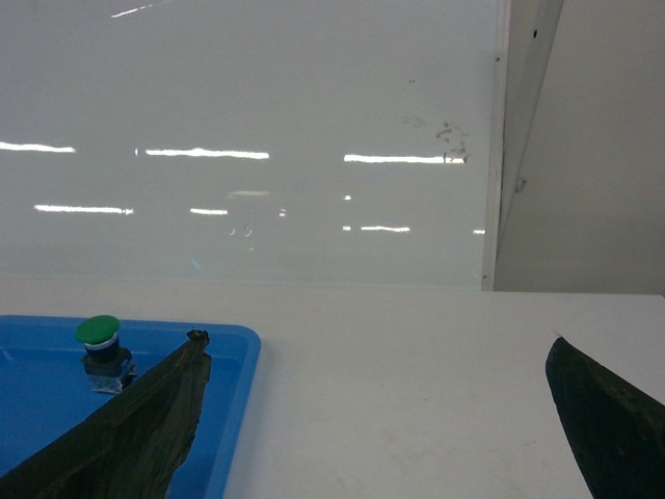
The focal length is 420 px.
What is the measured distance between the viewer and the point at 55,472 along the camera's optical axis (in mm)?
61

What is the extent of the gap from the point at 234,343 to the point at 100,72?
422mm

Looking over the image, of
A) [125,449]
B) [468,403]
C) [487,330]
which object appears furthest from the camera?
[487,330]

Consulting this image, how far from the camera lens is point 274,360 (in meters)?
0.470

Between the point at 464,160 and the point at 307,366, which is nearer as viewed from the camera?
the point at 307,366

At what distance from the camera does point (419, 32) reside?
0.575 meters

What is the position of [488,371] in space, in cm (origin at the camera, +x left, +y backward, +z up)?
(-17.0, -47.3, -12.6)

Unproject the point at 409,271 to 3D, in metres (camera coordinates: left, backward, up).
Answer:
(-0.105, -0.623, -0.017)

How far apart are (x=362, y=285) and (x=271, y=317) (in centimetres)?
15.0

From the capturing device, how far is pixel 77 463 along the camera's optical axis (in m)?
0.063

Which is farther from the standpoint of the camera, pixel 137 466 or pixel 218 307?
pixel 218 307

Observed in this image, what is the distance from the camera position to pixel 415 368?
47.1cm

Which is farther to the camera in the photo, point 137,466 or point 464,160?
point 464,160

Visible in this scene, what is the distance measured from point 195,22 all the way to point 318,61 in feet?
0.560

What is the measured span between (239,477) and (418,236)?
0.397 metres

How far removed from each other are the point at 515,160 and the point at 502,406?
343 millimetres

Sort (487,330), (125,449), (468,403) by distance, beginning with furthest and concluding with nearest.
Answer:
1. (487,330)
2. (468,403)
3. (125,449)

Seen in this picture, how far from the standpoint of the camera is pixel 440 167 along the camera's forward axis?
1.989 feet

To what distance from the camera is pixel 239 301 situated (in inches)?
22.27

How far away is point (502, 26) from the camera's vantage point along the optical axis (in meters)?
0.572

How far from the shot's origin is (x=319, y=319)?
53.7cm

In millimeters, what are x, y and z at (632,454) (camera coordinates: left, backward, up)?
(-52, -74, -34)

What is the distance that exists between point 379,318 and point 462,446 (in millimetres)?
195
